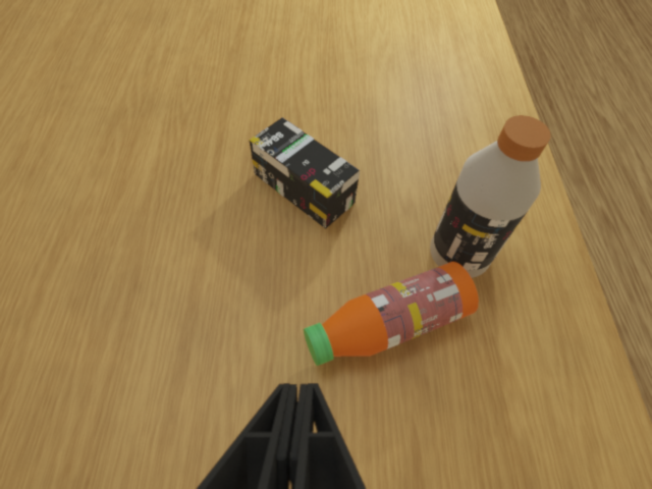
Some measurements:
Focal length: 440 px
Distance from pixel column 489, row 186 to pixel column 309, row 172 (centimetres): 16 centimeters
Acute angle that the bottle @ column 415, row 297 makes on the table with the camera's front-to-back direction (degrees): 64 deg
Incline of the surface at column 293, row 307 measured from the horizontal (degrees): 0 deg
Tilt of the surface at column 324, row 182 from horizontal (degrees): 0 deg
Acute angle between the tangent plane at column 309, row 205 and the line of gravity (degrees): 0 deg
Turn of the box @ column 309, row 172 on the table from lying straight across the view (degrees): 42 deg
